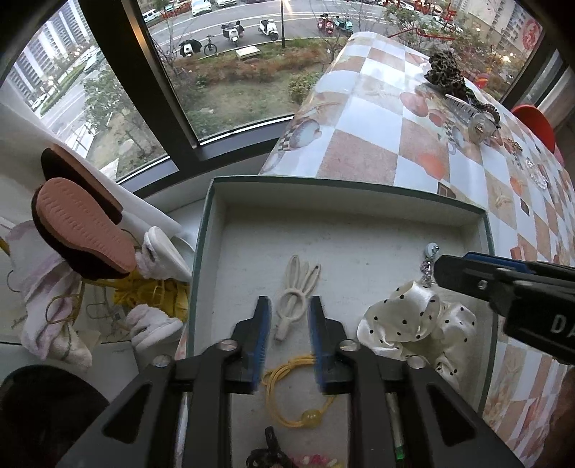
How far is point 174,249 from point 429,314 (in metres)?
0.661

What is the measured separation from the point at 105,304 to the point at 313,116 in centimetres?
81.4

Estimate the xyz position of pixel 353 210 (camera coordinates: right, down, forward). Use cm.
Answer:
(4.4, -2.5, 15.1)

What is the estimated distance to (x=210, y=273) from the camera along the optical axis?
13.3 centimetres

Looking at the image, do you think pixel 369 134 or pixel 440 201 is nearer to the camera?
pixel 440 201

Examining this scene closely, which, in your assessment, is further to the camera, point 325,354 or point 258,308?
point 258,308

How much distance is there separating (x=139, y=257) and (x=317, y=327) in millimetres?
584

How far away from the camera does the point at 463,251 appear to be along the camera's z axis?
0.498ft

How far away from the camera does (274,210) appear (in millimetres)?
153

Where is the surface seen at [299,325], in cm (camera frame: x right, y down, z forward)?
(0.6, 5.1, 13.7)

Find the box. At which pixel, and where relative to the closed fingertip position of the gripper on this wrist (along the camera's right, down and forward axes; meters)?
[481, 230], offset (0.157, -0.047, 0.001)

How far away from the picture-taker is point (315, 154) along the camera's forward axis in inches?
6.88

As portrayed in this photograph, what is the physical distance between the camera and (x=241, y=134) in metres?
0.654

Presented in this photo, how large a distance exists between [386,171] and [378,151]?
0.077 ft

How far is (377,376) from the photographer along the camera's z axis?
60 millimetres

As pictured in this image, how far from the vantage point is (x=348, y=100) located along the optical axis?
0.197 meters

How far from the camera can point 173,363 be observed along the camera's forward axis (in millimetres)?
65

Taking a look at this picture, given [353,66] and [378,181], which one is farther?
[353,66]
